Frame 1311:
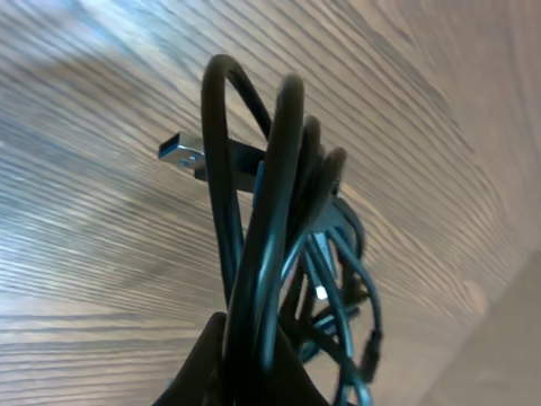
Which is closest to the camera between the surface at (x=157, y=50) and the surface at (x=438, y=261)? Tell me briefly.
Should be the surface at (x=157, y=50).
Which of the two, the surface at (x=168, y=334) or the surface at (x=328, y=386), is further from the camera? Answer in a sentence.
The surface at (x=328, y=386) is further.
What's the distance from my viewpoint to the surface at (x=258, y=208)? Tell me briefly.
Maybe 0.075 m.
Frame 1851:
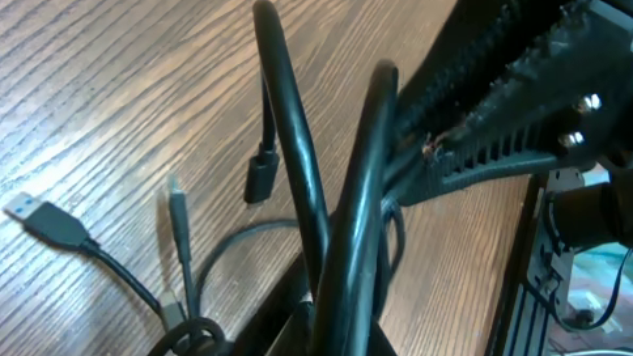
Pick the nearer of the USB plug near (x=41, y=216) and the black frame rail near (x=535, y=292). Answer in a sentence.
The USB plug is closer to the camera.
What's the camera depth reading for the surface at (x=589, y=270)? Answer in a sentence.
That's 1.322 m.
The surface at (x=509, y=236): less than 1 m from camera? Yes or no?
yes
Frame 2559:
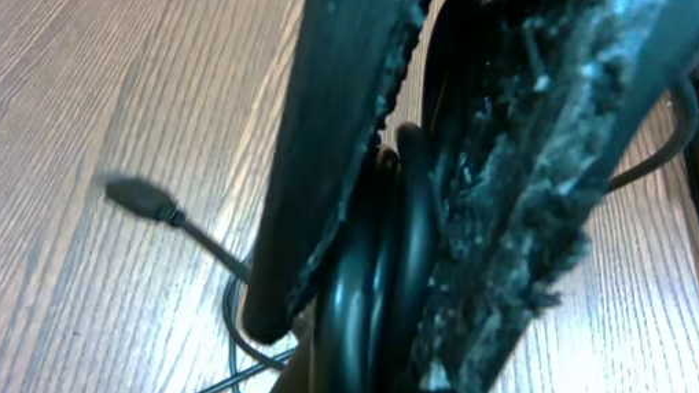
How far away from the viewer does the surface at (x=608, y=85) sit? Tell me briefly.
Looks like 0.033 m.
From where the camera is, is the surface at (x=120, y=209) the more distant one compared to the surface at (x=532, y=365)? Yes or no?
yes
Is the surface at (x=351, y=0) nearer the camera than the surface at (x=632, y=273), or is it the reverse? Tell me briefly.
Closer: the surface at (x=351, y=0)
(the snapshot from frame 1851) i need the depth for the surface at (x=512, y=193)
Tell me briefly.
0.472 m from the camera.
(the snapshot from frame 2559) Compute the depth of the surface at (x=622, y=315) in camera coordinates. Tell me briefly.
0.306 m from the camera.
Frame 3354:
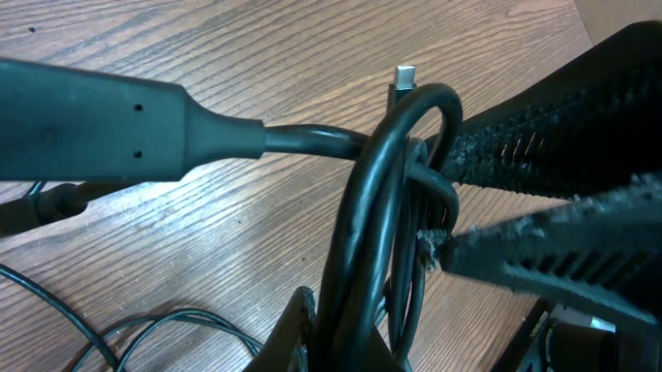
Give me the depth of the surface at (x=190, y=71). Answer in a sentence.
I'd estimate 0.276 m.
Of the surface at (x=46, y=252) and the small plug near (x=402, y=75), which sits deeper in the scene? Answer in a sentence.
My answer is the surface at (x=46, y=252).
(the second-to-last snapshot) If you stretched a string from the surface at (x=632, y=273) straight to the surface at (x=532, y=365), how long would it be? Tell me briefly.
0.106 m or so.
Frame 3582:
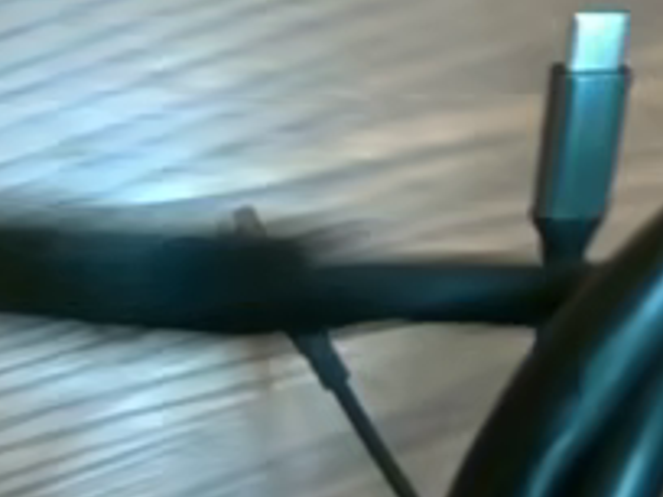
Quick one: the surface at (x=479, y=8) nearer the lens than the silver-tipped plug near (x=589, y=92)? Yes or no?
no
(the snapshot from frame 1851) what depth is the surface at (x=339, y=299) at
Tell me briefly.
Roughly 0.068 m from the viewpoint.
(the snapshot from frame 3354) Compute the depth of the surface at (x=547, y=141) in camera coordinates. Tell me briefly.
Maybe 0.114 m.
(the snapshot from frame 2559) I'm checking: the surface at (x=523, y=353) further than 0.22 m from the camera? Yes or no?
yes
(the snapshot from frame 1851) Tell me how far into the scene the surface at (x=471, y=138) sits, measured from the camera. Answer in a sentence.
Its depth is about 0.126 m.
